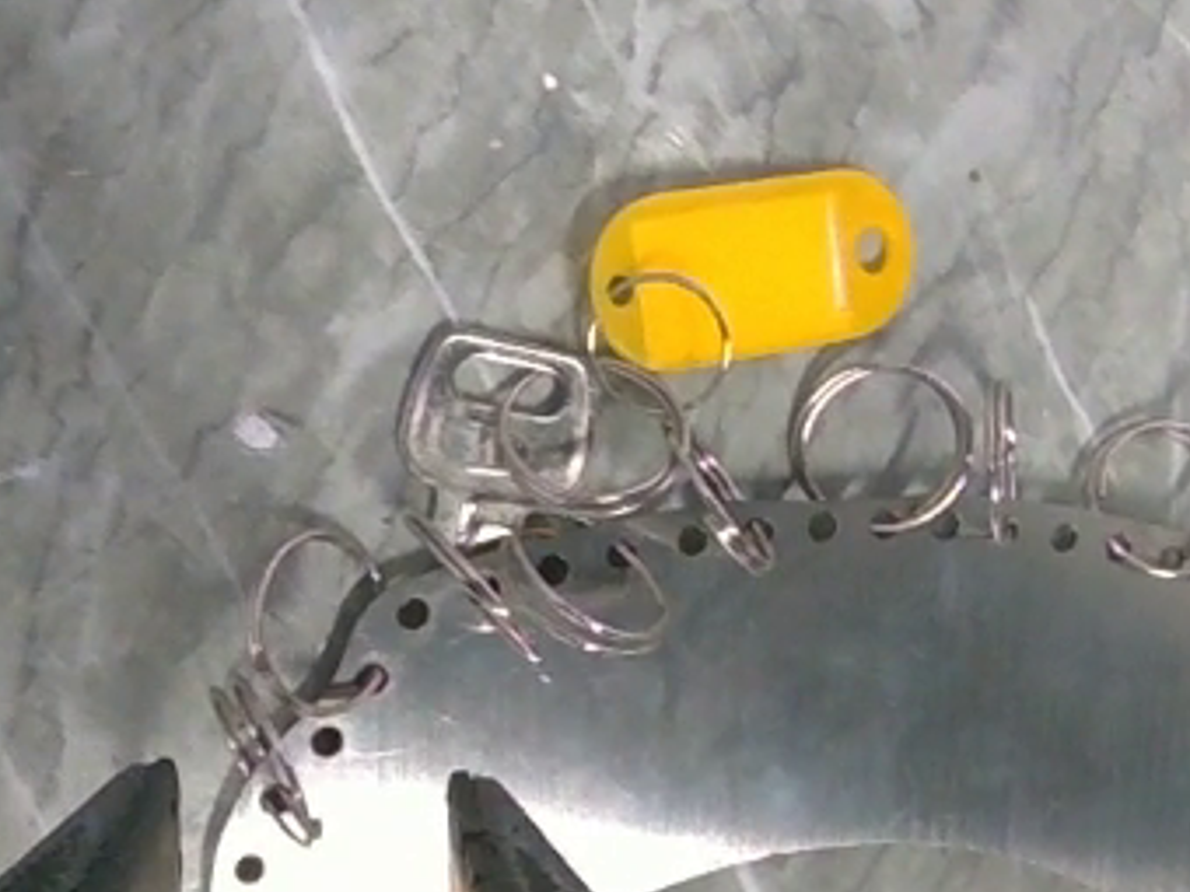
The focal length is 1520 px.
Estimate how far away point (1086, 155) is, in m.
0.209
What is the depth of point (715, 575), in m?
0.203
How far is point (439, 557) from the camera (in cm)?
19.4
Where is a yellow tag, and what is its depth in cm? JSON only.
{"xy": [750, 264], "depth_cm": 19.2}
